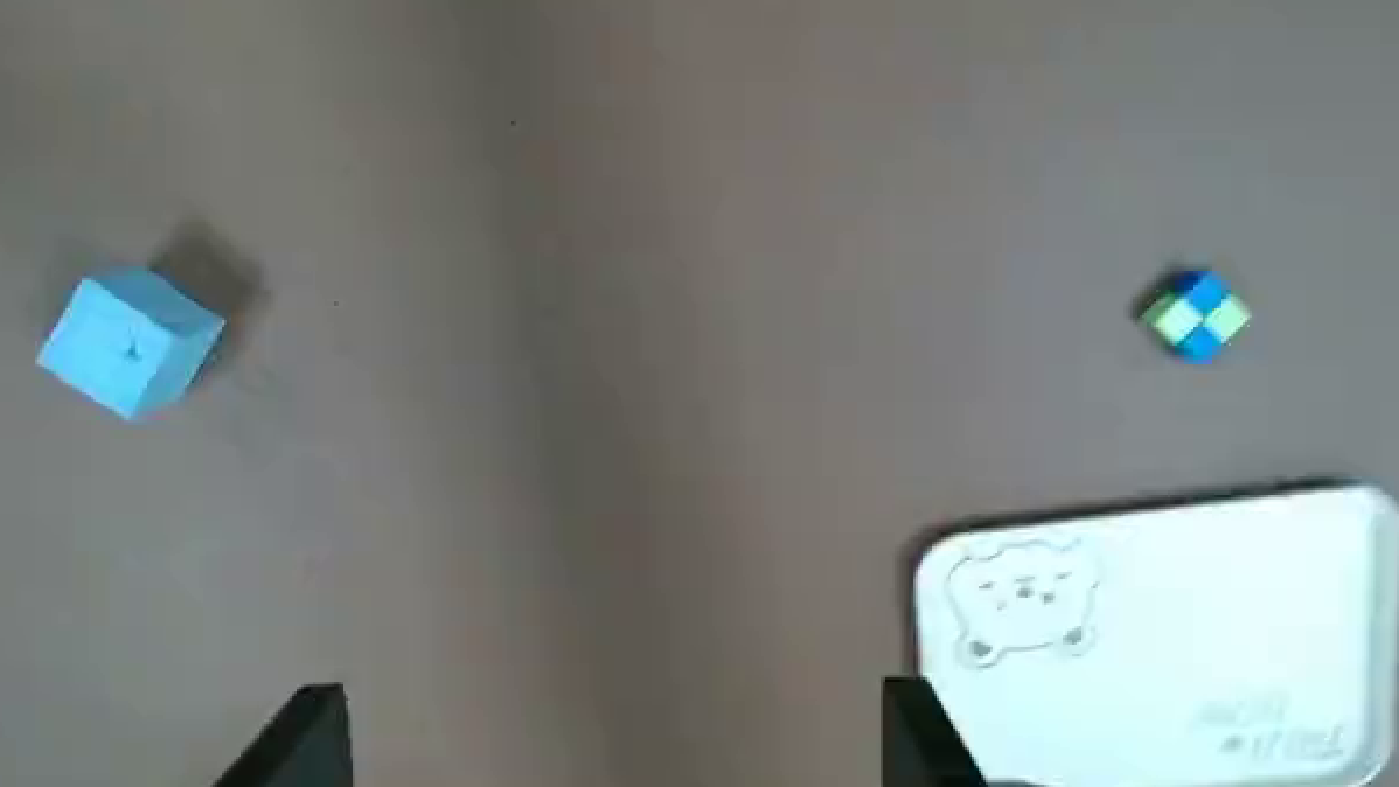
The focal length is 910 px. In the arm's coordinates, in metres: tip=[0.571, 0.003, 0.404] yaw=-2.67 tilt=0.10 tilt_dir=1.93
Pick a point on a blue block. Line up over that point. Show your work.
Blue block: pixel (127, 342)
Spot straight below the gripper: (668, 318)
Gap right in the image ≈ -0.296 m
Gap up in the image ≈ -0.001 m
Image right, in the arm's axes = (cos(yaw), sin(yaw)) = (cos(-2.67), sin(-2.67)) = (-0.891, -0.454)
Image up, in the arm's axes = (-sin(yaw), cos(yaw)) = (0.454, -0.891)
Move = gap right × image right + gap up × image up = -0.296 × (-0.891, -0.454) + (-0.001) × (0.454, -0.891) = (0.263, 0.135) m
Goal = tip + move = (0.571, 0.003) + (0.263, 0.135) = (0.834, 0.138) m
Length of the move = √(0.263² + 0.135²) = 0.296 m
Lined up to begin with (within 0.02 m)? 0.296 ≥ 0.02, so no
